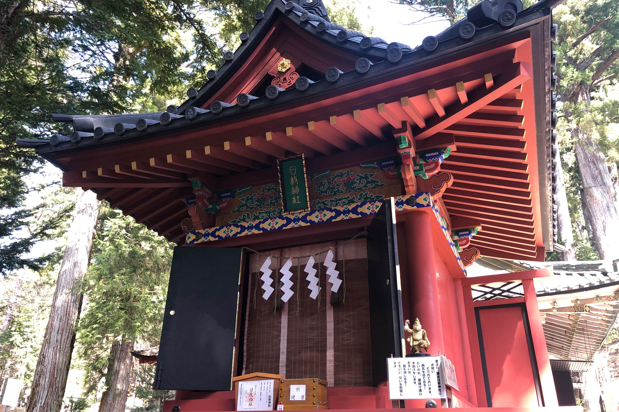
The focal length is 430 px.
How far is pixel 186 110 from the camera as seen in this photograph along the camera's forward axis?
154 inches

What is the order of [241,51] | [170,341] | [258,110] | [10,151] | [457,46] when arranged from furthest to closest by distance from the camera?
[10,151] > [241,51] > [170,341] > [258,110] > [457,46]

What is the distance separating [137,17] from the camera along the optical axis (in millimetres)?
8195

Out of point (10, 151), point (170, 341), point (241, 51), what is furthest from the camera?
point (10, 151)

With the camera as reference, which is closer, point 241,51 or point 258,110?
point 258,110

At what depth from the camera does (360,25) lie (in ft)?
56.9

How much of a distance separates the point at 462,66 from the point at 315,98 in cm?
115

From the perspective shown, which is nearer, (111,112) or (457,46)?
(457,46)

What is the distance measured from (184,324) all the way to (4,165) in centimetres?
559

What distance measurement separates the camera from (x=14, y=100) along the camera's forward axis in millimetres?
7098

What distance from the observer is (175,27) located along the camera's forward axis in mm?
9500

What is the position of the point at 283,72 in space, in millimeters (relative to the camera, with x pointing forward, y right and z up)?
(5086, -306, 1595)

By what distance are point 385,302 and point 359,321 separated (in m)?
0.88

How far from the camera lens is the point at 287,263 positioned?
4742mm

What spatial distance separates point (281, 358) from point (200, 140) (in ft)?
7.78

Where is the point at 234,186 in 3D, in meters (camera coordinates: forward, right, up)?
(5.19, -0.91, 0.24)

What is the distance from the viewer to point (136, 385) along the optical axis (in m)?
22.5

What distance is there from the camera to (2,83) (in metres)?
7.25

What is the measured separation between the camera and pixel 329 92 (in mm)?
3457

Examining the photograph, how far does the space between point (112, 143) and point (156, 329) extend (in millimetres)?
9722

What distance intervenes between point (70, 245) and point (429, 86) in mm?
11553

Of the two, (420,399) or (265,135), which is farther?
(265,135)

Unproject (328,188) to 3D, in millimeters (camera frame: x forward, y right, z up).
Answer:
(4707, 210, 197)
